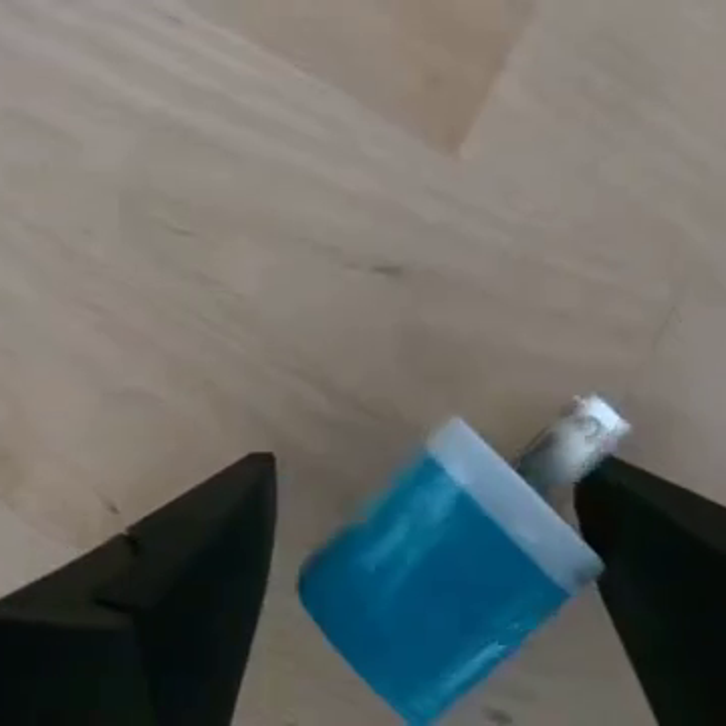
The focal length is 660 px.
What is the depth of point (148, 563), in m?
0.067
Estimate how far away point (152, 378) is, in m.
0.118
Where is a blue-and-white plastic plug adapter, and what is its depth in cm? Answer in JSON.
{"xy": [450, 569], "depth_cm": 8.9}
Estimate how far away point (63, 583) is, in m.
0.063
